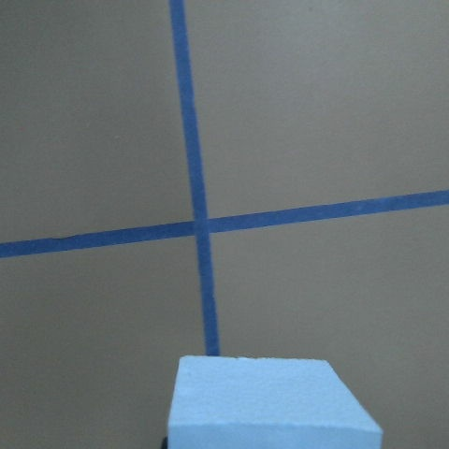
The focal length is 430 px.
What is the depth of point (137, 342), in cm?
29.6
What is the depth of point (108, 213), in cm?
29.6
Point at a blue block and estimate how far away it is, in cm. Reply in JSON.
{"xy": [231, 402], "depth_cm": 12.3}
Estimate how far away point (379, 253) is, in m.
0.296
